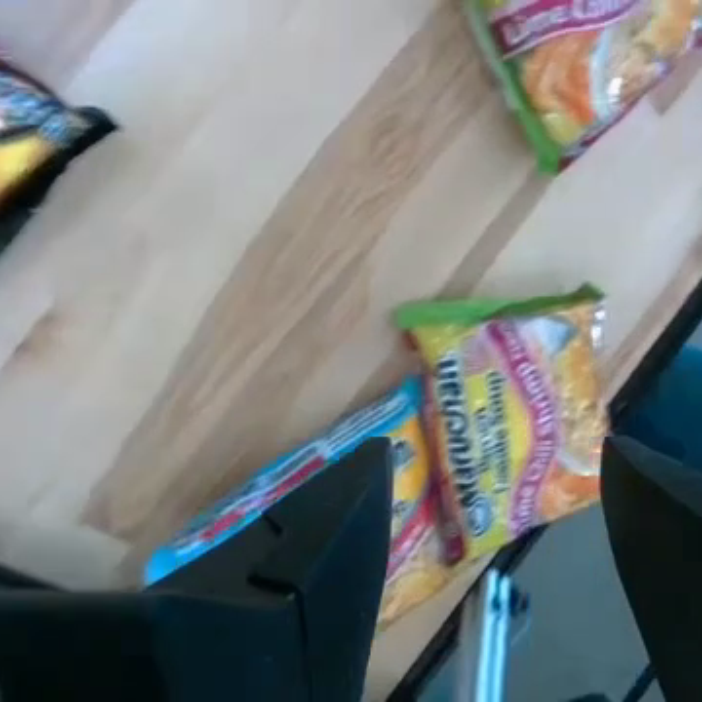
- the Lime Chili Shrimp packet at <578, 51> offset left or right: 53 mm right.
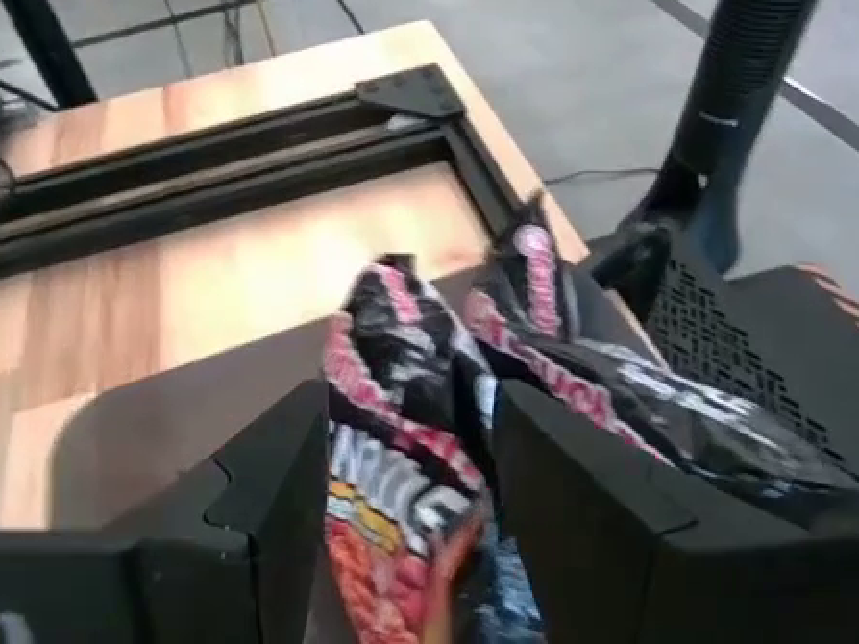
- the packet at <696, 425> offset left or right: 75 mm right.
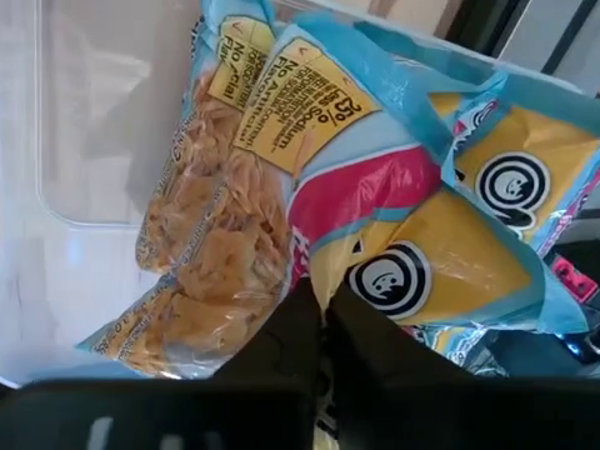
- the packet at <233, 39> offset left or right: 25 mm left.
